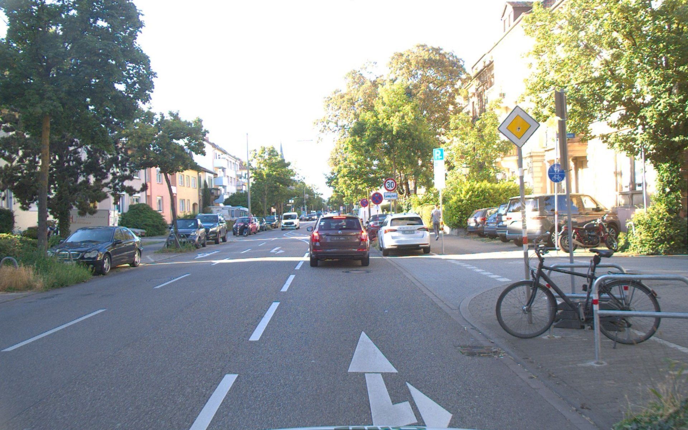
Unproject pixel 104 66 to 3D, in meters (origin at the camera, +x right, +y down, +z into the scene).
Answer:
(-6.30, -3.56, 14.89)

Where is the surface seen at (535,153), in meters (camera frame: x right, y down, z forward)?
(11.91, -3.54, 37.02)

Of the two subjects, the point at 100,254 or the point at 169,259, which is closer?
the point at 100,254

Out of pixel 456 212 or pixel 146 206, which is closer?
pixel 456 212

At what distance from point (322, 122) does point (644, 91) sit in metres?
36.9

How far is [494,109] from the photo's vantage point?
41875 mm

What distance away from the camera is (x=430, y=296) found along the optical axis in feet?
35.4

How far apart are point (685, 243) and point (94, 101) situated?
1778 centimetres

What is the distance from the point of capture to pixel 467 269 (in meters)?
14.9

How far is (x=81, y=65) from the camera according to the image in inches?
605

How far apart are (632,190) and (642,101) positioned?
7.33m

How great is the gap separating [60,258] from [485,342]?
12.5 metres

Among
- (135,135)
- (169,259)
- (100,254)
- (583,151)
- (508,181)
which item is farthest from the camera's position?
(508,181)

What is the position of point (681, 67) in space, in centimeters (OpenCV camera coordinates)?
(1020, -421, 1777)

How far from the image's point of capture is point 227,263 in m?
19.3

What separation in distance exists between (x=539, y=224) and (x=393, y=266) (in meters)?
7.33

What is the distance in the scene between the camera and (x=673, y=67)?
19.1 metres

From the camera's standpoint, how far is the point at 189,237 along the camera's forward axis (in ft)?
101

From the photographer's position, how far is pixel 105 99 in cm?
1728

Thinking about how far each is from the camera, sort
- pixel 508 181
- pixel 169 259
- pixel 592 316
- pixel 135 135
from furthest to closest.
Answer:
pixel 508 181 > pixel 135 135 > pixel 169 259 > pixel 592 316

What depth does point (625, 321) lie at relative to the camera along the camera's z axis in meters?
6.52

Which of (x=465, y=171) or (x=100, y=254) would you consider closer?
(x=100, y=254)

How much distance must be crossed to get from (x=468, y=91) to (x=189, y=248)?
3904cm
